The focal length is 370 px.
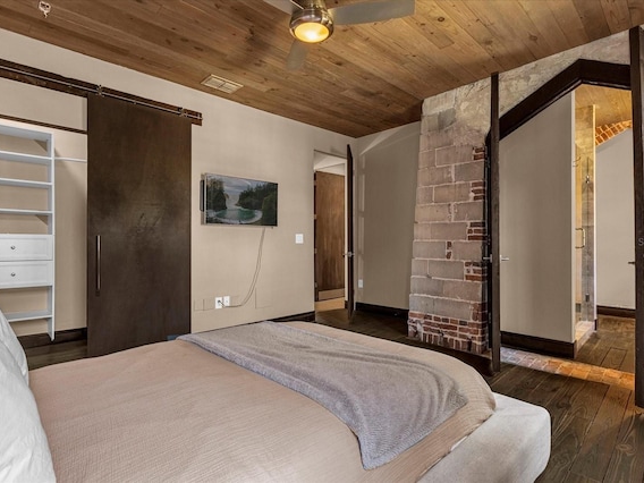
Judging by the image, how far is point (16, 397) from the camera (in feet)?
2.36

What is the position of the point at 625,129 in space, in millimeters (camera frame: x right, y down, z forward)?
(4190, -1542, 5120)

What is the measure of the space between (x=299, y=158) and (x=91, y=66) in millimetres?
2494

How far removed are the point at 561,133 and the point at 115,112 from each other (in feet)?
13.6

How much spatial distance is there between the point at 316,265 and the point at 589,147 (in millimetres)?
4299

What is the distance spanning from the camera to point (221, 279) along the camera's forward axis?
4145mm

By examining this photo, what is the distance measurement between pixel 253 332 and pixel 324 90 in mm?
2932

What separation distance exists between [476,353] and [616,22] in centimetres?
288

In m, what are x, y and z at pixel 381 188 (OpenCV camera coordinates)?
(0.87, -0.78, 5.43)

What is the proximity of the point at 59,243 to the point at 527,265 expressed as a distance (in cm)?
446

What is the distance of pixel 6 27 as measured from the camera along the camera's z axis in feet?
9.16

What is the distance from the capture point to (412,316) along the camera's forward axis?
13.6ft

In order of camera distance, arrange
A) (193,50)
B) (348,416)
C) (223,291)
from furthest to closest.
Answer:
(223,291) > (193,50) > (348,416)

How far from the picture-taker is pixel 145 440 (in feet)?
2.91

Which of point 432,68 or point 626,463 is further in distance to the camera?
point 432,68

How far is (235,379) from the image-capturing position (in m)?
1.30

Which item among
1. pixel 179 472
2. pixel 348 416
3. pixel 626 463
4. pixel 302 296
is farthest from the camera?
pixel 302 296

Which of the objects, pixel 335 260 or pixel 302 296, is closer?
pixel 302 296

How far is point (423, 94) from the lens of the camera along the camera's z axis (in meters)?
4.04

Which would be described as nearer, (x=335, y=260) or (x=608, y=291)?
(x=608, y=291)

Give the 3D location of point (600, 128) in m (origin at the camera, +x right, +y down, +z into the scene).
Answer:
(3.98, -1.61, 5.29)

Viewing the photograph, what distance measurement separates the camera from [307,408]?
1.09 m

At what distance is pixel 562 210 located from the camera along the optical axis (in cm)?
350
